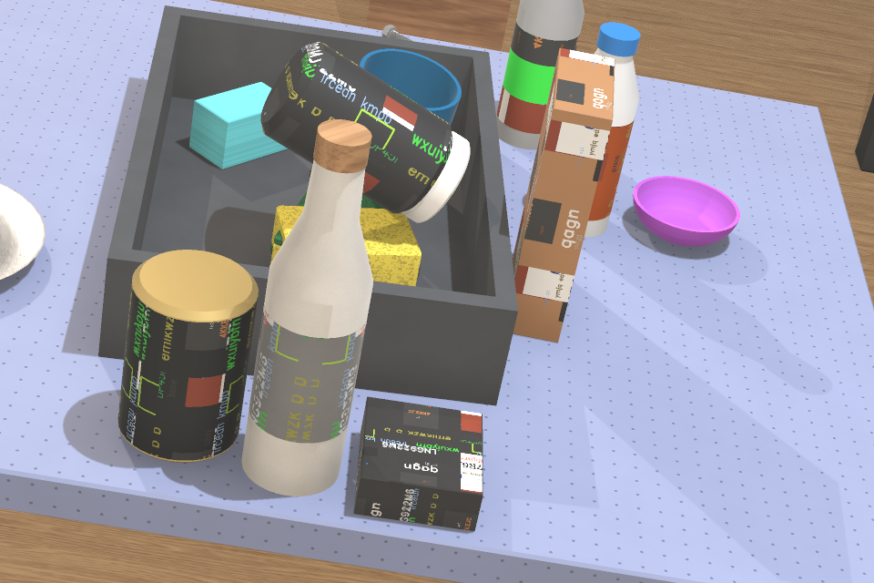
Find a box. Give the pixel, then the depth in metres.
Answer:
(562, 190), 1.271 metres

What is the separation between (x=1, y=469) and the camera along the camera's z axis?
1.119 metres

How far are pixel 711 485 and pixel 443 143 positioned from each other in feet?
0.963

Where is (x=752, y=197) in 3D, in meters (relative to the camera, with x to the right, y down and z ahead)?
(0.258, -0.077, 1.568)

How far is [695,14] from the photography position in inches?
149.71

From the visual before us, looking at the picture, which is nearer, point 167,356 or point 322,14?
point 167,356

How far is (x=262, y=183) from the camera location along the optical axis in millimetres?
1445

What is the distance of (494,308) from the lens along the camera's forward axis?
1217mm

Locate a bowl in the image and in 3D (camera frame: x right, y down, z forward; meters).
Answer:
[685, 210], at (0.196, -0.064, 1.516)

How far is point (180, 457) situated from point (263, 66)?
1.547ft

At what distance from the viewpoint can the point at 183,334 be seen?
1.097 metres

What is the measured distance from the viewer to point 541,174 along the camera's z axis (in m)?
1.266

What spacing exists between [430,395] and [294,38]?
389 millimetres

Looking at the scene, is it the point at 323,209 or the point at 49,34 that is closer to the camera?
the point at 323,209

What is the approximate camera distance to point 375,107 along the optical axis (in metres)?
1.285

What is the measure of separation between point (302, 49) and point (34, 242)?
0.737 feet

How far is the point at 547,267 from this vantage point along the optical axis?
1303mm

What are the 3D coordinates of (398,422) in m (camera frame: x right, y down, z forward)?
(-0.024, 0.080, 1.175)

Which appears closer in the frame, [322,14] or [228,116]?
[228,116]
